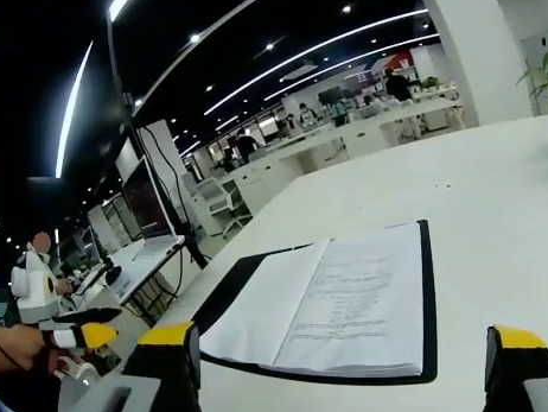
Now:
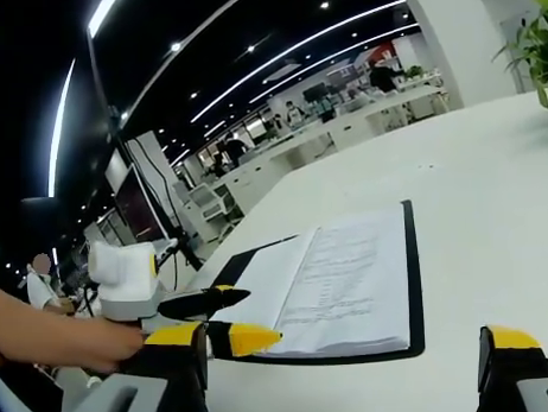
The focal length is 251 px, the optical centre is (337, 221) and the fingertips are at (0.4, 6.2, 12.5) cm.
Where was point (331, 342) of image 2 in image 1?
[343, 363]
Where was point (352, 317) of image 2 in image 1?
[366, 338]
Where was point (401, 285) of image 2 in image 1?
[416, 309]
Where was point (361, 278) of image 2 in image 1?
[375, 298]
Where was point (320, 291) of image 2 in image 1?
[333, 308]
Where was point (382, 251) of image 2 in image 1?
[398, 271]
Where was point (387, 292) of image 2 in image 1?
[402, 316]
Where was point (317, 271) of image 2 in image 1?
[329, 286]
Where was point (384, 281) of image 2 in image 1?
[400, 303]
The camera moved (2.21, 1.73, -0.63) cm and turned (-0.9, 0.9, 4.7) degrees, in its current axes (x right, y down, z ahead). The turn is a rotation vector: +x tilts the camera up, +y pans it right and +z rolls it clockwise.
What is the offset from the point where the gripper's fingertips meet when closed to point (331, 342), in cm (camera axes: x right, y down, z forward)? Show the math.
Match in image 1: (343, 363)
Lens distortion: too large to triangulate
Depth by eye ≈ 25.6 cm
Right of the camera ≈ -0.6 cm
Down from the camera ≈ 13.5 cm
Offset = (right, down, depth) - fingertips = (-0.6, 13.5, 25.6) - (0.4, 6.2, 12.5) = (-1.0, 7.3, 13.1) cm
Between the fingers? no
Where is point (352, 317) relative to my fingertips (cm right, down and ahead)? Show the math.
Match in image 1: (366, 338)
Lens distortion: too large to triangulate
Depth by eye ≈ 27.7 cm
Right of the camera ≈ 1.8 cm
Down from the camera ≈ 11.2 cm
Offset = (right, down, depth) - fingertips = (1.8, 11.2, 27.7) - (0.4, 6.2, 12.5) = (1.4, 5.0, 15.2) cm
Between the fingers? no
